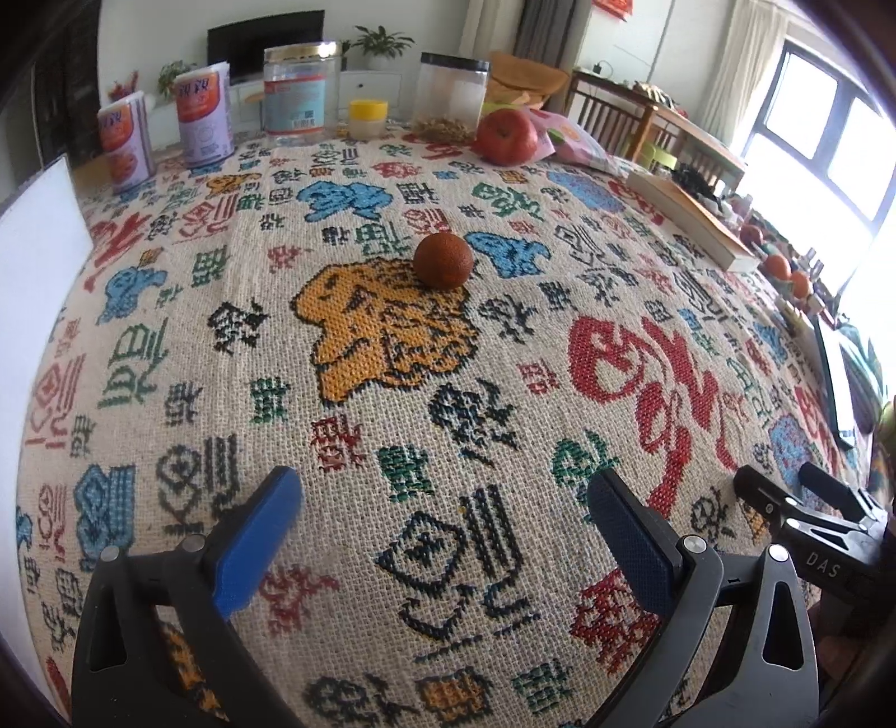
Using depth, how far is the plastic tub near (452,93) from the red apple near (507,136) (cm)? about 9.9 centimeters
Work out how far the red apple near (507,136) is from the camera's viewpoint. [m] about 0.292 meters
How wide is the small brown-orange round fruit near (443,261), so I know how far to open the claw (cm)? about 3.2 centimeters
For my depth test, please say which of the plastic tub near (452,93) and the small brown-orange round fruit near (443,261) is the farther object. the plastic tub
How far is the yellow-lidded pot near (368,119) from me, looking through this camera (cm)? about 31.0 centimeters
